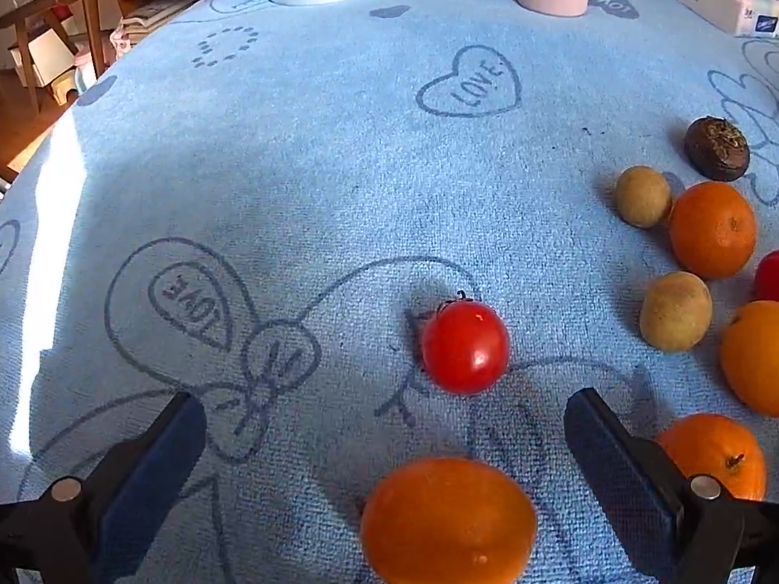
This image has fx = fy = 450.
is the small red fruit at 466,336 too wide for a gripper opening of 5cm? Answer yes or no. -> No
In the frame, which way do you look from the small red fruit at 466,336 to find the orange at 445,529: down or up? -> down
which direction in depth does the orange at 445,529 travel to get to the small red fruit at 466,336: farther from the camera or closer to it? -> farther
